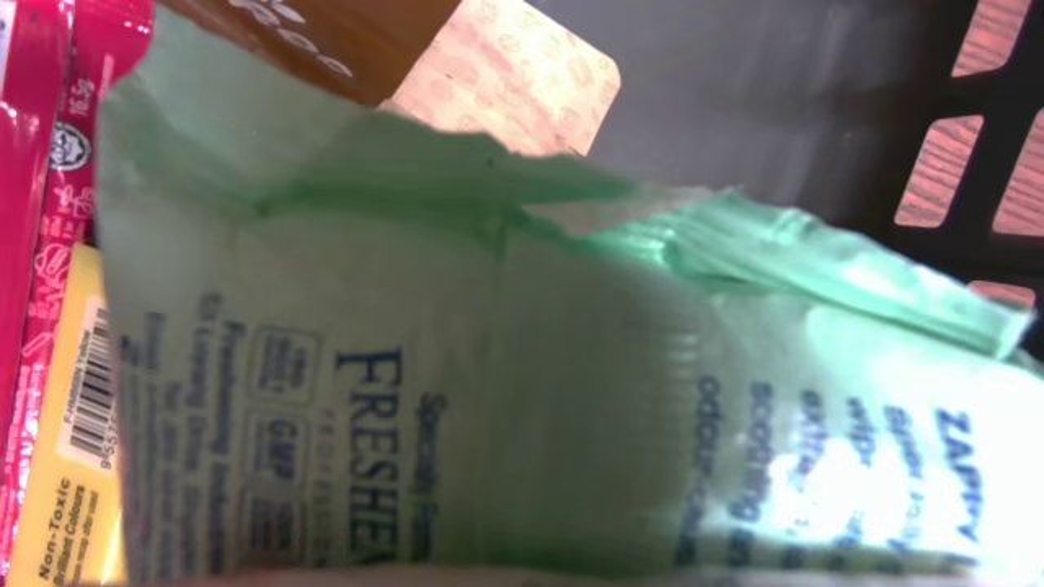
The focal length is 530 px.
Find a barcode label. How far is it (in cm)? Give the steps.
Location: (88, 421)
Endpoints: (88, 302), (88, 465)
Size in the image = 465 - 302 = 163 px
Physical size ≈ 2.9 cm
Distance from the camera = focal length * physical size / size in the image = 530 * 2.9 / 163 = 9.4 cm
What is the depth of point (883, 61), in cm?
13.7
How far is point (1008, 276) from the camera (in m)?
0.103
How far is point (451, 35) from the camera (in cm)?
11.7
